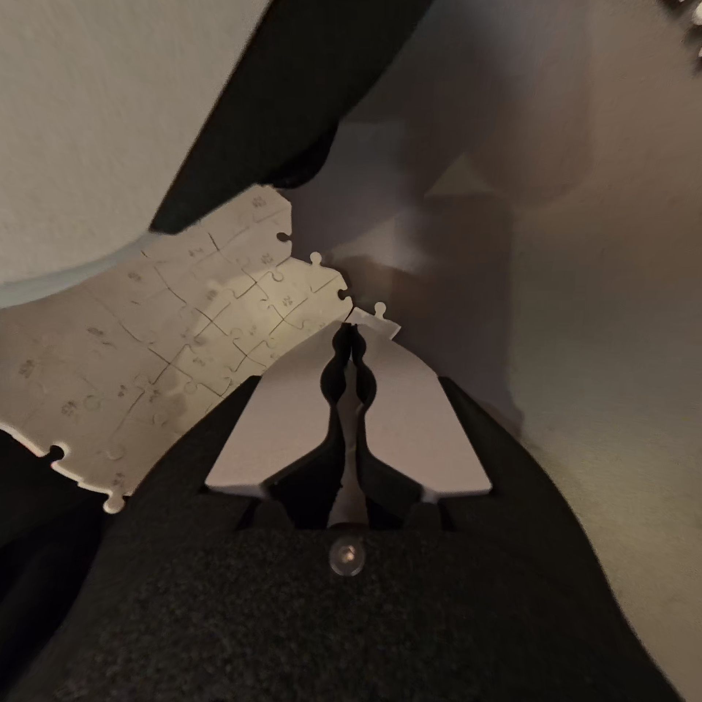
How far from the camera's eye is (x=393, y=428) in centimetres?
7.7

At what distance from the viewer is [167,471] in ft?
0.216

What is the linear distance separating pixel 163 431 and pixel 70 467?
3.2 cm

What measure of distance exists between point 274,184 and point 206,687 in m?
0.083

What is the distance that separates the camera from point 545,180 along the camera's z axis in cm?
11.4

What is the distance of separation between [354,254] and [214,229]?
0.216ft

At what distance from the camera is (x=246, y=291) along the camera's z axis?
0.461ft

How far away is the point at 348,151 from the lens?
0.159 meters

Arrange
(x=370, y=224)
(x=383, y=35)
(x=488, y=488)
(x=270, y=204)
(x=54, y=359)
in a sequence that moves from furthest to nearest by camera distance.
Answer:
(x=370, y=224) → (x=270, y=204) → (x=54, y=359) → (x=488, y=488) → (x=383, y=35)

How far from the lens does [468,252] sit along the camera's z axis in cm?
12.6

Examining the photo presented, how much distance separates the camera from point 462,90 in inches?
5.18

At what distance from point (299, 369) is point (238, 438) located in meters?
0.030

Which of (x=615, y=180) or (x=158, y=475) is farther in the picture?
(x=615, y=180)

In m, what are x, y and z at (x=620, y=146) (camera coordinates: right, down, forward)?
(0.095, -0.072, 0.104)

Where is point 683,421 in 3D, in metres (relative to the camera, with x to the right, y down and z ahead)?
(0.104, 0.022, 0.092)

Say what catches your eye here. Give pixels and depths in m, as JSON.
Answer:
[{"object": "joined sheet", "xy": [152, 342], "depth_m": 0.122}, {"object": "black bar", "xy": [273, 125], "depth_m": 0.045}]

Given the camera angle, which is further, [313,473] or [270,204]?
[270,204]

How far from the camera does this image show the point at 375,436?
7.5 centimetres
